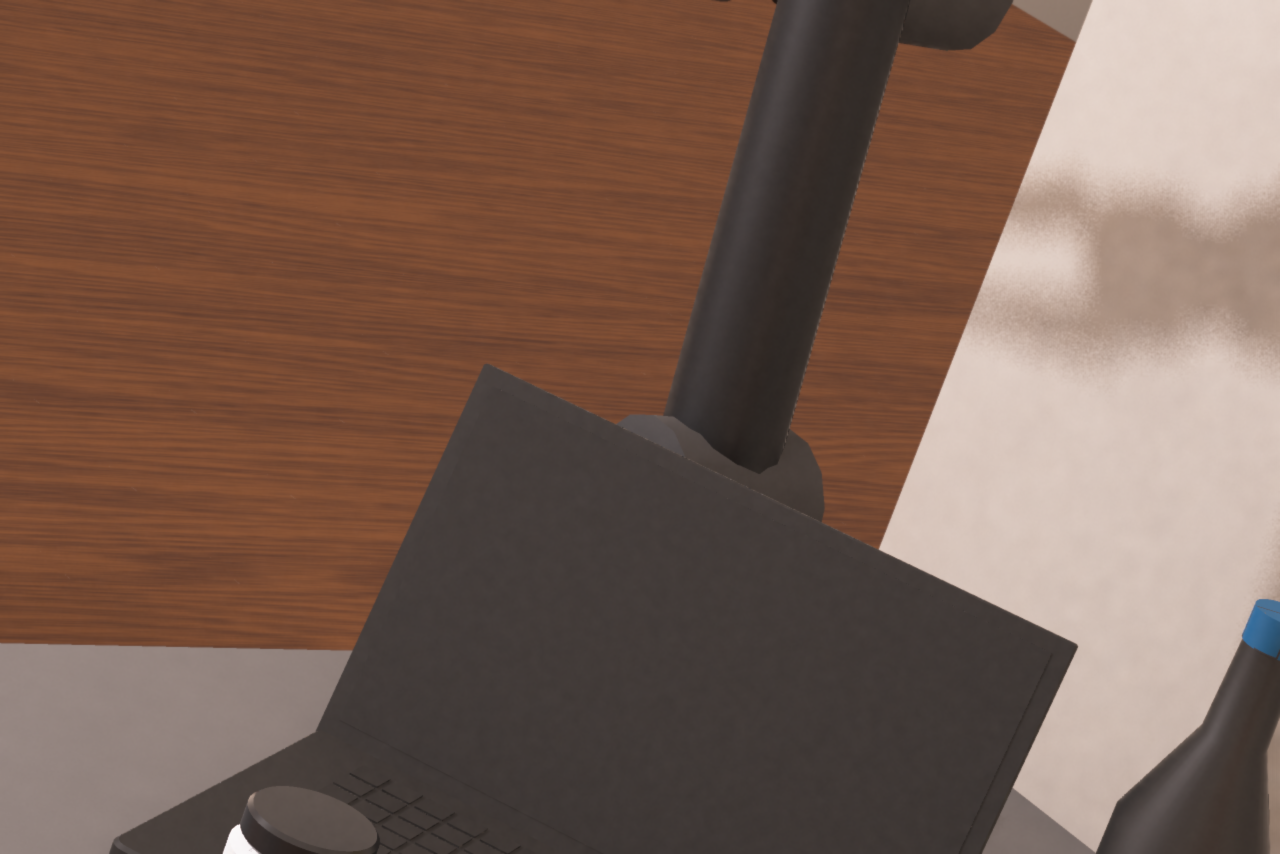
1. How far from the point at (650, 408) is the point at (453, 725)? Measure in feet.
~9.6 feet
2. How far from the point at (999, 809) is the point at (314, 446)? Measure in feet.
~8.3 feet
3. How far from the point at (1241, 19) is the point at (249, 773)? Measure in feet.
~2.3 feet
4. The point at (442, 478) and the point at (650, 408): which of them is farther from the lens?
the point at (650, 408)
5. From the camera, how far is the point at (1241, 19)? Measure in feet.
~8.1 feet
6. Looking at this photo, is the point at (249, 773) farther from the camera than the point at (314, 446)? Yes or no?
no
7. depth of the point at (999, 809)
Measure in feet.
~7.2 feet
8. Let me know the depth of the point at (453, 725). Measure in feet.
~7.4 feet
